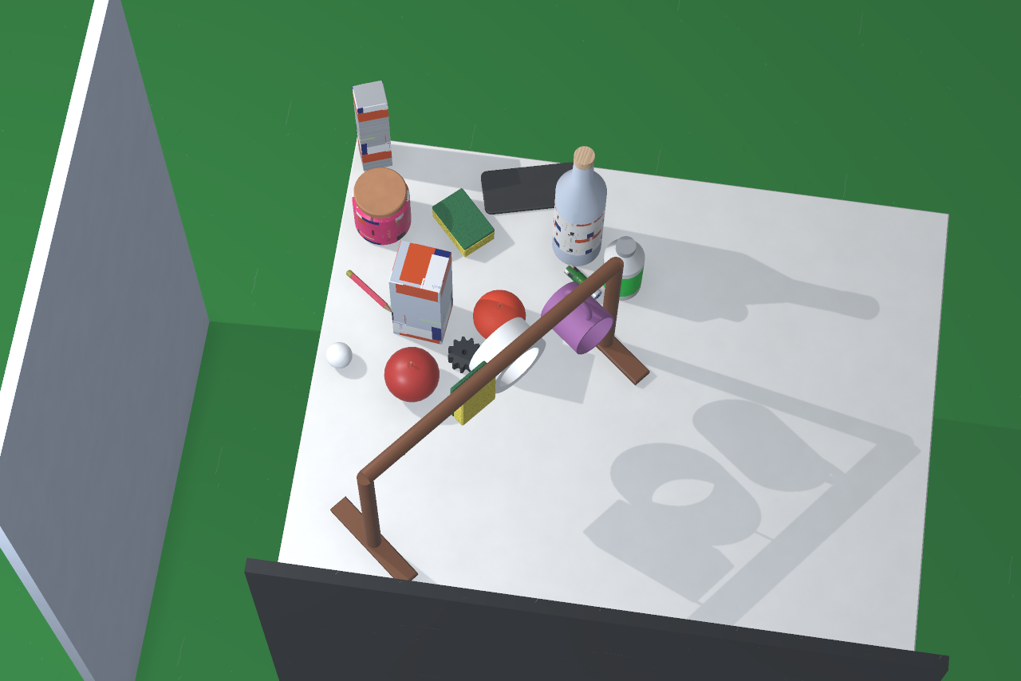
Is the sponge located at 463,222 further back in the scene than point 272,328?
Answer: nope
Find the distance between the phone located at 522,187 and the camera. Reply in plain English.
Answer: By my estimate, the phone located at 522,187 is 3.67 m from the camera.
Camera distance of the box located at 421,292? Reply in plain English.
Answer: Seen from the camera, the box located at 421,292 lies at a depth of 3.41 m.
